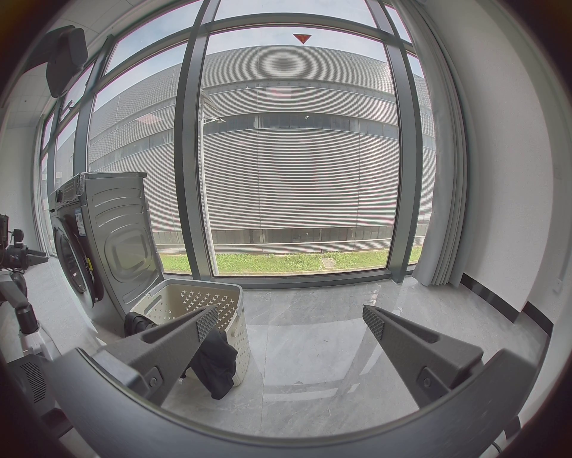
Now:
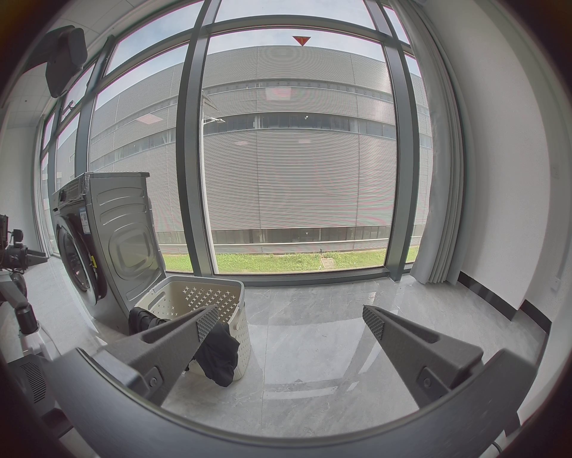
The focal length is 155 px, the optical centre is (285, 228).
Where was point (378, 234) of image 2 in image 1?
[379, 234]
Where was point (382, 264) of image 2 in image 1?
[383, 265]
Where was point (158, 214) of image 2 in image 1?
[157, 215]
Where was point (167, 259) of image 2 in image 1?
[166, 260]
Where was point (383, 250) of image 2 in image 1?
[384, 251]
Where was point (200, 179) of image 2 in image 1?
[199, 179]
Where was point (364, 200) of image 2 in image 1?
[364, 200]
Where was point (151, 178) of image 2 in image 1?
[151, 178]
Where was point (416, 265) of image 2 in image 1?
[418, 267]
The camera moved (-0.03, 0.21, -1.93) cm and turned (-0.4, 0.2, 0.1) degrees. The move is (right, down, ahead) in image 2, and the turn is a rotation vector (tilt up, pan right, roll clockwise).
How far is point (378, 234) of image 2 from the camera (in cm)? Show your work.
In image 1: (379, 234)
Lens distortion: too large to triangulate
Estimated depth ≈ 110.9 cm
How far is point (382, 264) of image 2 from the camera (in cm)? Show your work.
In image 1: (383, 265)
Lens distortion: too large to triangulate
Estimated depth ≈ 118.8 cm
